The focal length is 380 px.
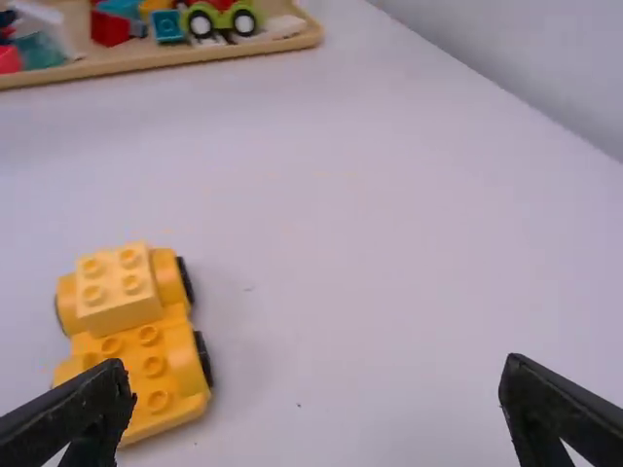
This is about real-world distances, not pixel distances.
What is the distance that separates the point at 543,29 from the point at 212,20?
0.344 metres

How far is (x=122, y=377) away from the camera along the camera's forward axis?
9.3 centimetres

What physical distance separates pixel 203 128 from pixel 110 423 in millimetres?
283

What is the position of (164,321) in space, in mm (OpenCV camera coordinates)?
(-69, 39, 177)

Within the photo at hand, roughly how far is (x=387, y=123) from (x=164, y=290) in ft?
0.817

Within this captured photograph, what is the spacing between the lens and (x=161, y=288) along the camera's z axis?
0.180 metres

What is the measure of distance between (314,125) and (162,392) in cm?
25.2

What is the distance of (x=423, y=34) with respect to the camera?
20.64 inches

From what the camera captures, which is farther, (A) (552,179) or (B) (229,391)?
(A) (552,179)

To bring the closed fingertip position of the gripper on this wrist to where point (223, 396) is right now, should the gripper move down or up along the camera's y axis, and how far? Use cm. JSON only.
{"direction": "down", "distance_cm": 3.8}

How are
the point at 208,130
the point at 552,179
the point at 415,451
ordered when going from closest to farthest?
1. the point at 415,451
2. the point at 552,179
3. the point at 208,130

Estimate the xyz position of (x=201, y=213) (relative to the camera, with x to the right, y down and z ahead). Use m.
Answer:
(-0.075, -0.016, 0.257)

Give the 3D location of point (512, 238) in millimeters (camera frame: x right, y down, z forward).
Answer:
(131, 1, 249)

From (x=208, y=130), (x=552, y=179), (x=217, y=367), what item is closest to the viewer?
(x=217, y=367)

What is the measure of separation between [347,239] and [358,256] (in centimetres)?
1.5

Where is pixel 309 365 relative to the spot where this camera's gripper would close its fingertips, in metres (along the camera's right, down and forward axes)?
(-0.002, 0.027, 0.092)

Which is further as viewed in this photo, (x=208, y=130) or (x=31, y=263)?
(x=208, y=130)

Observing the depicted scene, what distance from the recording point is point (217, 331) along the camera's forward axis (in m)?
0.198

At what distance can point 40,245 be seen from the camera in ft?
0.771

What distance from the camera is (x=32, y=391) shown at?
175mm

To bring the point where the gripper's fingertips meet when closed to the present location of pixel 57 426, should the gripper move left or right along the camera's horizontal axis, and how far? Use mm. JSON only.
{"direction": "left", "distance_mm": 48}

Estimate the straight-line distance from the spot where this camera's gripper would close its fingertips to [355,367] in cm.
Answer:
9.8

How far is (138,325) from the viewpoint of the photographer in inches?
6.88

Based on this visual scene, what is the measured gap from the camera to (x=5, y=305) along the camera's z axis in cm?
20.5

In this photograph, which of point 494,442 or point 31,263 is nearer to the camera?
point 494,442

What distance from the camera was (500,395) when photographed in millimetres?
95

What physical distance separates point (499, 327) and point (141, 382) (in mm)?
178
